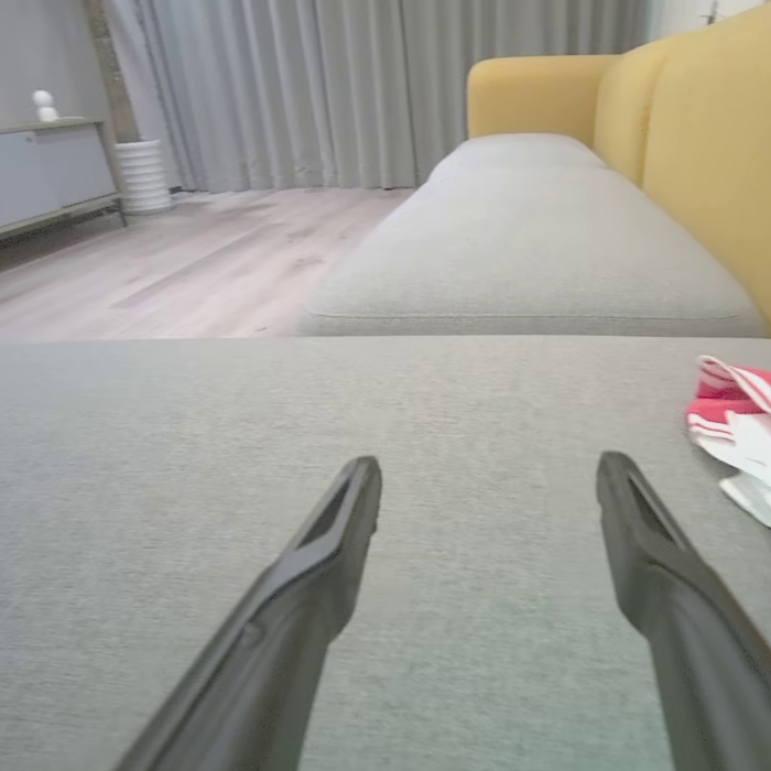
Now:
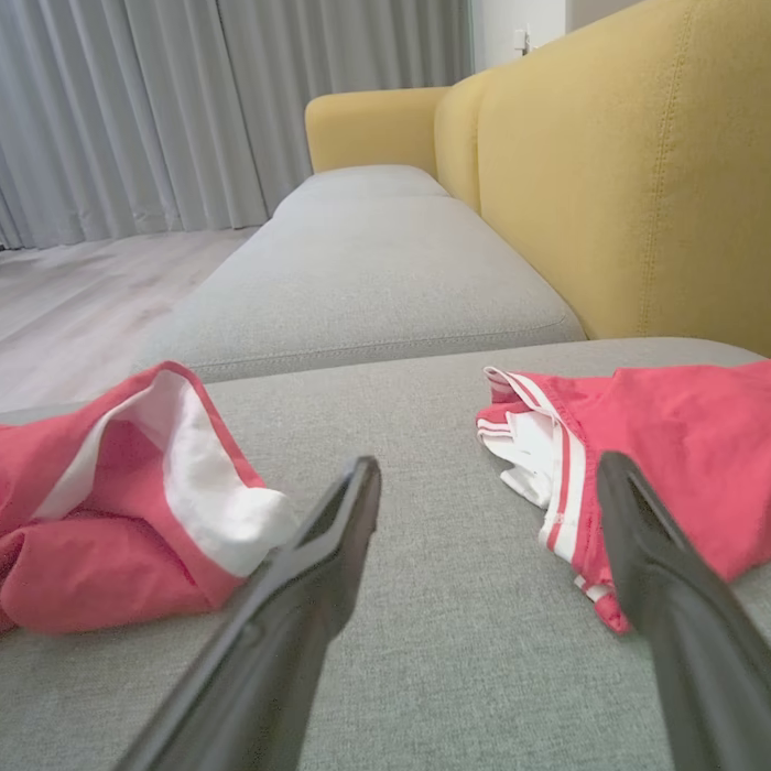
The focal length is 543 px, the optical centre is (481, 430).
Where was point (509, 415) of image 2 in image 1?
[730, 415]
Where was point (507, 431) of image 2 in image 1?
[727, 432]
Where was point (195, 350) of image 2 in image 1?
[362, 301]
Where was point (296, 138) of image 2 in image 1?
[454, 103]
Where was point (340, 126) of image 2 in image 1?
[501, 91]
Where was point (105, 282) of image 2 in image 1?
[265, 229]
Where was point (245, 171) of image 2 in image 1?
[401, 132]
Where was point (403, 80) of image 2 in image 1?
[569, 47]
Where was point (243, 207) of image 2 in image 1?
[395, 169]
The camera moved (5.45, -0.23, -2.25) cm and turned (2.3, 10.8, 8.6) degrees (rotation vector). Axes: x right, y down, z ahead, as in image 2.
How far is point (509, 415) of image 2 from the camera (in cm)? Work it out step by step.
Same point in image 1: (730, 415)
Lens distortion: small
Without the rotation = (730, 415) rotated by (-2.3, -10.8, -8.6) degrees = (612, 410)
Parallax in x = 612 - 509 = 103 px
Pixels from centre = 612 - 481 = 131 px
Depth = (focal length * move right - pixels from centre * move ahead) / parallax = (543 * 5.45 - 131 * (-2.25)) / 103 = (2959.35 - (-294.75)) / 103 = 3254.1 / 103 = 31.6 cm
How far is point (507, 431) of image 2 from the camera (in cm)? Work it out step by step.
Same point in image 1: (727, 432)
Lens distortion: small
Without the rotation = (727, 432) rotated by (-2.3, -10.8, -8.6) degrees = (612, 426)
Parallax in x = 612 - 507 = 105 px
Pixels from centre = 612 - 481 = 131 px
Depth = (focal length * move right - pixels from centre * move ahead) / parallax = (543 * 5.45 - 131 * (-2.25)) / 105 = (2959.35 - (-294.75)) / 105 = 3254.1 / 105 = 31.0 cm
